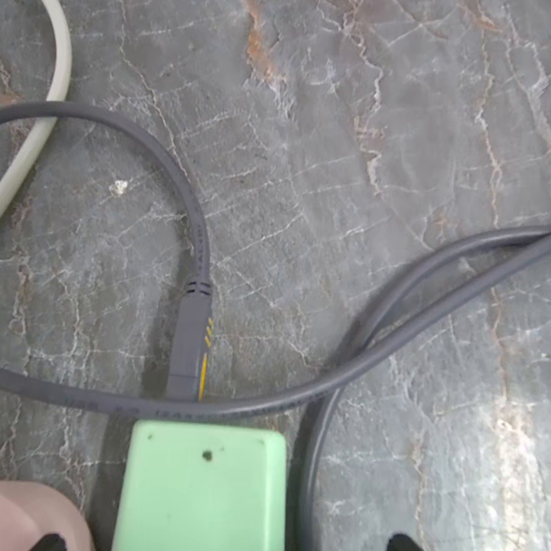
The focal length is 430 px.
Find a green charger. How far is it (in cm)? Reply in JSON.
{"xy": [199, 506], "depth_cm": 10.5}
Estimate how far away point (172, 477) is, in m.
0.107
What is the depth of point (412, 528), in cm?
12.2
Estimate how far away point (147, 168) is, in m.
0.160
